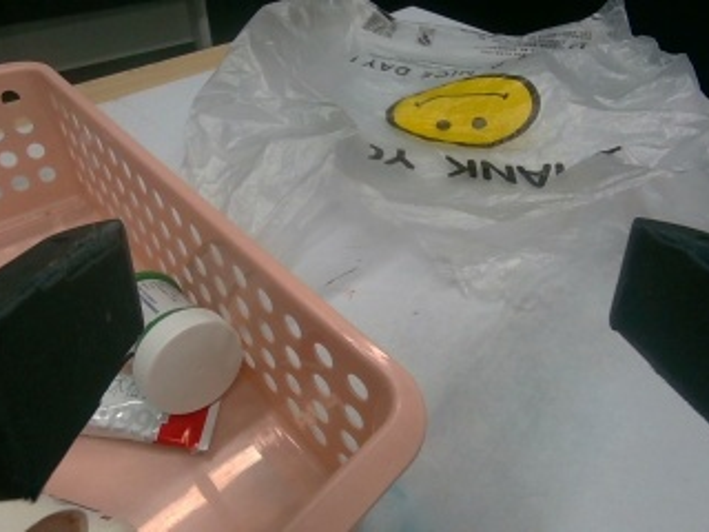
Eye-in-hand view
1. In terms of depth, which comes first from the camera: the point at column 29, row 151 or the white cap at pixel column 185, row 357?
The white cap at pixel column 185, row 357 sits closer.
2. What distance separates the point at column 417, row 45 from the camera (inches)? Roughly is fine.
It's 18 inches away.
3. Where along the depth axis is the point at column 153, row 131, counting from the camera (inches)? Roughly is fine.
15 inches from the camera.
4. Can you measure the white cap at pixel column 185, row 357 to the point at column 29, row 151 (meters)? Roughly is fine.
Straight line: 0.19 meters.
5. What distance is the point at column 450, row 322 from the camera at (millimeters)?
About 246 millimeters.
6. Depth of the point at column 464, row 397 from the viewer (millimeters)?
216 millimeters from the camera.
